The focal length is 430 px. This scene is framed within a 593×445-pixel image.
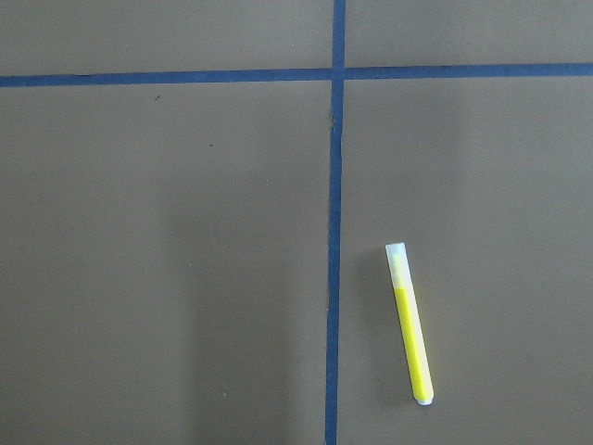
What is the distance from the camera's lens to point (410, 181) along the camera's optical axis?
357 millimetres

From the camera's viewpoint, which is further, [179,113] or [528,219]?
[179,113]

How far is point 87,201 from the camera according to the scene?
1.269 feet

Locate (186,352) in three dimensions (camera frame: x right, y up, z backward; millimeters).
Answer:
(-98, -116, -377)

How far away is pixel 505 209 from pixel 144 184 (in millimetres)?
308

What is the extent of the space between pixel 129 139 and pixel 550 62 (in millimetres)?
361

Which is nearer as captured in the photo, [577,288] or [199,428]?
[577,288]

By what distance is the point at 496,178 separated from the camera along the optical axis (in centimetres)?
35.0

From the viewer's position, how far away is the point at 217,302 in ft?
1.227

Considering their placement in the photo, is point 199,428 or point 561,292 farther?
point 199,428

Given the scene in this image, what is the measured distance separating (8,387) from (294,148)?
1.127 ft

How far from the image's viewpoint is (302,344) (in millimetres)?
366

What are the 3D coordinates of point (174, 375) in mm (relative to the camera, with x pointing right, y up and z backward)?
(-108, -137, -378)

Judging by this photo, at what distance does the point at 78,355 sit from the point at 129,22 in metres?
0.303

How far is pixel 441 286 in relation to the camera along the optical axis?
354 mm

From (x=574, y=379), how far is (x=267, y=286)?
260 mm

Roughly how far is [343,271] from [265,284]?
0.068 metres

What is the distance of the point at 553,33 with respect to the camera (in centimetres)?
34.5

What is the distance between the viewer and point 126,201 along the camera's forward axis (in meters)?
0.383

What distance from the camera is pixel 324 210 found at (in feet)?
1.195

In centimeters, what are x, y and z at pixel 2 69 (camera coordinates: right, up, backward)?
(-27.5, 14.1, -39.6)
